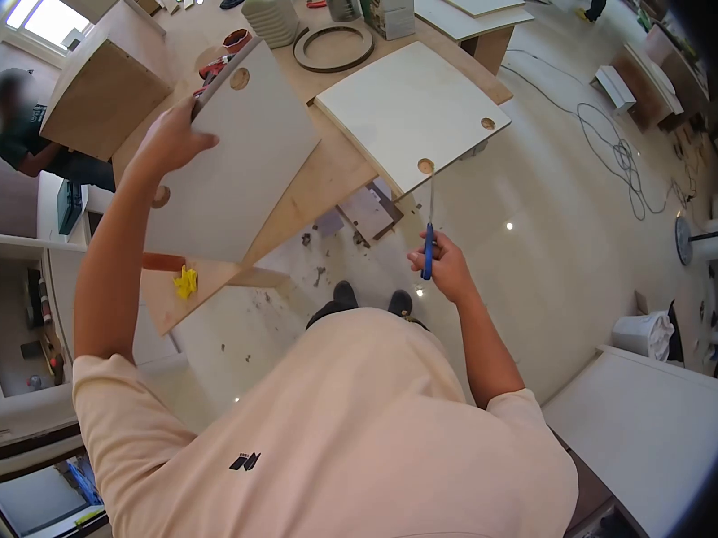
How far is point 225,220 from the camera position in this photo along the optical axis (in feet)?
2.908

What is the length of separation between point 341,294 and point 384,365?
102.0cm

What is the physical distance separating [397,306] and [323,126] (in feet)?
3.003

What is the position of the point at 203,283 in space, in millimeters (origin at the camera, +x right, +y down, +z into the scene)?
(-401, 37, 634)

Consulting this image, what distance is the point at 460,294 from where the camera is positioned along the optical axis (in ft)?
1.411

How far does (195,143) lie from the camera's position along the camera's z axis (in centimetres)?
26.7

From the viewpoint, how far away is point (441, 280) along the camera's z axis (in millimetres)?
442

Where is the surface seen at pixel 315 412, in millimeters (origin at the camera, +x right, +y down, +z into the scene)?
(-39, 138, 238)

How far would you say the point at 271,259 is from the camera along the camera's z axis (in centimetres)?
141.0

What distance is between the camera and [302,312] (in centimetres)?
141.5

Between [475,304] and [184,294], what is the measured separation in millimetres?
689

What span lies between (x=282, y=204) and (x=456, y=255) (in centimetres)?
40.3

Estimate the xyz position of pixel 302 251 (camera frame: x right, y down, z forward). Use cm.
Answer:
(-29.2, -9.0, 140.8)

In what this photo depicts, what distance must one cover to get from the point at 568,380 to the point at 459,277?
168.6cm

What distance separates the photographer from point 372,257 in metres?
1.372

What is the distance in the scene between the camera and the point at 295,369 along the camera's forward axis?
29.3 cm

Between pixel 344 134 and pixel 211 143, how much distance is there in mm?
371

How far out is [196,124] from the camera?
959 millimetres
